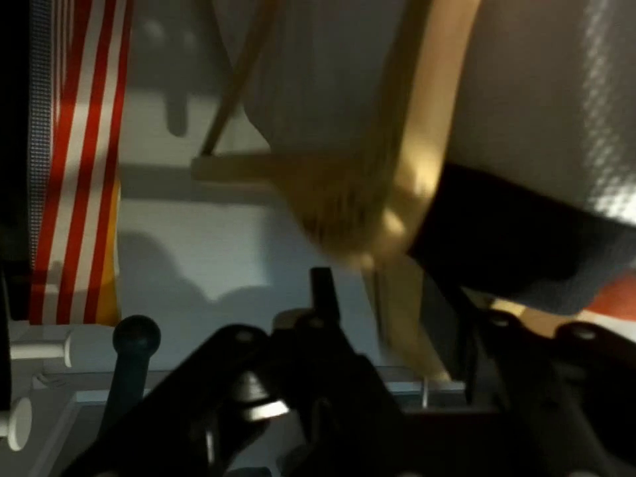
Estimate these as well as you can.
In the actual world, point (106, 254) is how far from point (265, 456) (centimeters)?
32.9
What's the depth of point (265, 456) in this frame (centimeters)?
51.3
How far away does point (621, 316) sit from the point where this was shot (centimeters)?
14.8
